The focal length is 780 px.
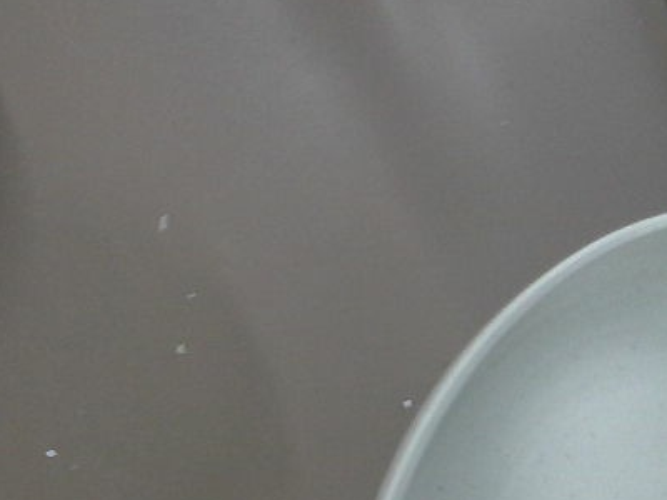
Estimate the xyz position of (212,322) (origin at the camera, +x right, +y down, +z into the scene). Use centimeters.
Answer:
(-6.0, 3.6, 38.1)

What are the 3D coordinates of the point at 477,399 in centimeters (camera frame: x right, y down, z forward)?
(3.4, 3.5, 18.5)

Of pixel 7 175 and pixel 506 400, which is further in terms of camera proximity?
pixel 7 175

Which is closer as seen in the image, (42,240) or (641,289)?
(641,289)

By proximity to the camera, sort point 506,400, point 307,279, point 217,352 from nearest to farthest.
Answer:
point 506,400
point 217,352
point 307,279

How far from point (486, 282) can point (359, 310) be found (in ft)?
0.26

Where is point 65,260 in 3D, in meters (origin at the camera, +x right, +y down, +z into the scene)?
(-0.128, 0.005, 0.364)

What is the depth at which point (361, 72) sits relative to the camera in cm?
44.2

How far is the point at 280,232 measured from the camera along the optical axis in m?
0.40

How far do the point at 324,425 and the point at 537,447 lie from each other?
211 millimetres

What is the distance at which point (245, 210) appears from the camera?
40.0 centimetres

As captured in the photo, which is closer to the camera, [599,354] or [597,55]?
[599,354]

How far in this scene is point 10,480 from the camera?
0.33m

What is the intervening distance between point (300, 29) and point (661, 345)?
11.55 inches

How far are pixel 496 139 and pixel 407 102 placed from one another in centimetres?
5.8

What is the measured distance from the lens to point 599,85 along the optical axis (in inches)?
19.46

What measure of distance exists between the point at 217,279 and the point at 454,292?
13.2 cm

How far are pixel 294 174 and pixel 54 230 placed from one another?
0.13 metres

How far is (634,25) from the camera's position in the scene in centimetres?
51.4

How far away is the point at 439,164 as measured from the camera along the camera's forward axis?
0.45m

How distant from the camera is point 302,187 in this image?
41.4cm

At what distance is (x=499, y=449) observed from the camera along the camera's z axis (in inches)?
7.29

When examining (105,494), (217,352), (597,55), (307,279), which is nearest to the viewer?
(105,494)
